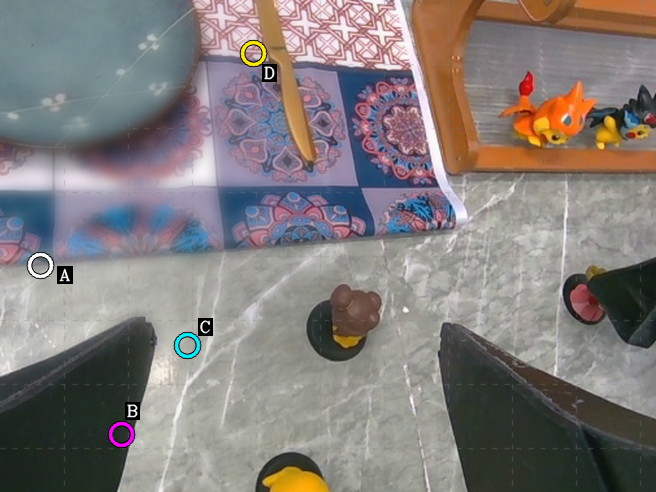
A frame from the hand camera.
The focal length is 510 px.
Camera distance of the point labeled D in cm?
44.4 centimetres, roughly.
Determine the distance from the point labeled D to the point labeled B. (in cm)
About 38.6 centimetres apart.
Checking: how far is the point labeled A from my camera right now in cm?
Maybe 33.8 centimetres.
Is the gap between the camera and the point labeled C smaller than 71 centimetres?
yes
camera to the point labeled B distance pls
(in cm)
The depth is 12.2 centimetres.
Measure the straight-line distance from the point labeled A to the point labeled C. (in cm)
It's about 11.3 centimetres.
